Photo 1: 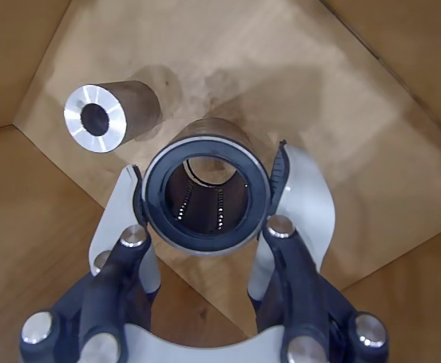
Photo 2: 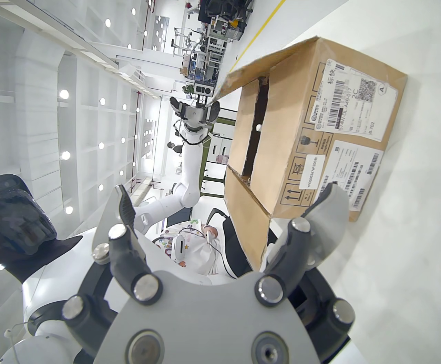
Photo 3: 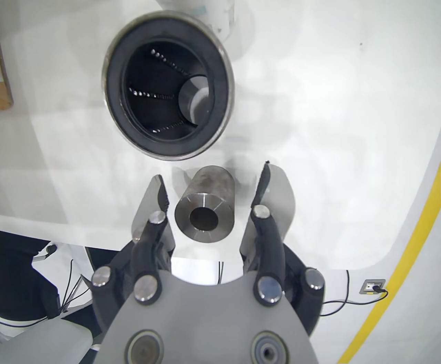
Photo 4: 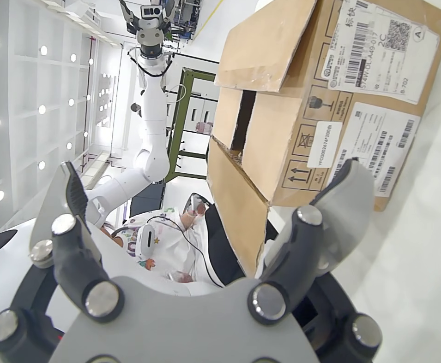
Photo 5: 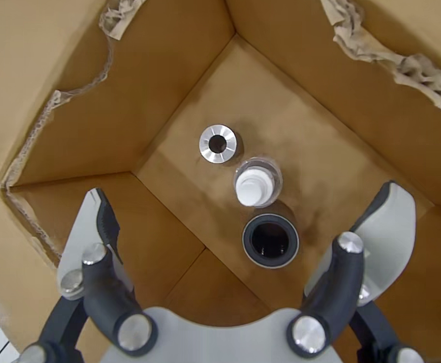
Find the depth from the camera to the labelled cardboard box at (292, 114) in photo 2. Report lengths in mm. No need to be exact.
210 mm.

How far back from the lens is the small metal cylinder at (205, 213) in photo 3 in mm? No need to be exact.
102 mm.

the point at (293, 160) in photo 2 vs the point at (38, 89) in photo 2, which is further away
The point at (38, 89) in photo 2.

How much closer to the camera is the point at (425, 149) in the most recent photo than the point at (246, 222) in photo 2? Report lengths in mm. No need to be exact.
189 mm.

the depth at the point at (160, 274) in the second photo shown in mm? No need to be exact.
63 mm.

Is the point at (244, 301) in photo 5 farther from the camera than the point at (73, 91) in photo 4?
No.

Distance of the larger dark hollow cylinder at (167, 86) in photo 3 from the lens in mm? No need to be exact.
102 mm.

